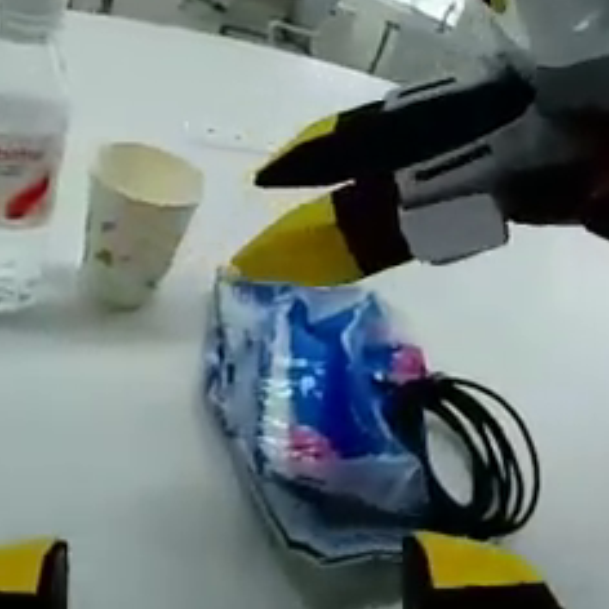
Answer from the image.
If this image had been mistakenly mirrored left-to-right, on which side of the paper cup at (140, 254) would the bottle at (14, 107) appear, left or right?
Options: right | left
right
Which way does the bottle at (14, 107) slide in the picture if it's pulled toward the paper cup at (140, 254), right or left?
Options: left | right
right
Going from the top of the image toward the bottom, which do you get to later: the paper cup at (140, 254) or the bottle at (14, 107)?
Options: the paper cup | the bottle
the paper cup
